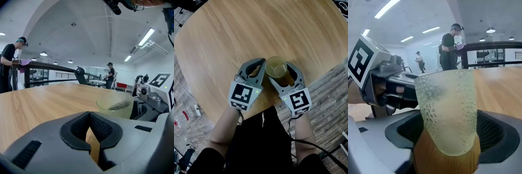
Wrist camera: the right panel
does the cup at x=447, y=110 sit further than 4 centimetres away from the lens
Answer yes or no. Yes
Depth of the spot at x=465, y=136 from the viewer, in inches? Maybe 3.0 inches.
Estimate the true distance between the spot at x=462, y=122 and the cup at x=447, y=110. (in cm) Close to 2.3 centimetres.
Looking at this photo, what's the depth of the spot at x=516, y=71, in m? Approximately 0.288 metres.
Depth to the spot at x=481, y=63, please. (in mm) Around 642 millimetres.
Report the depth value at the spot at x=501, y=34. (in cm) 313.1 centimetres.
